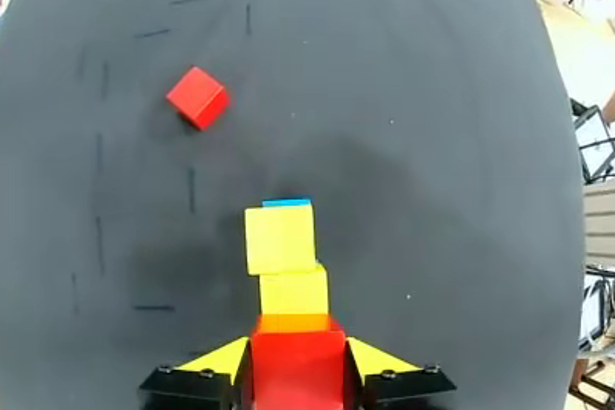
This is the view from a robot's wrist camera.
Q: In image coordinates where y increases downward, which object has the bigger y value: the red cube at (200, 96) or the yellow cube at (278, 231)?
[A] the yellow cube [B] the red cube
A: A
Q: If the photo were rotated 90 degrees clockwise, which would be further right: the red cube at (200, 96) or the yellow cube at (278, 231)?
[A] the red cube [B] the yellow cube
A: A
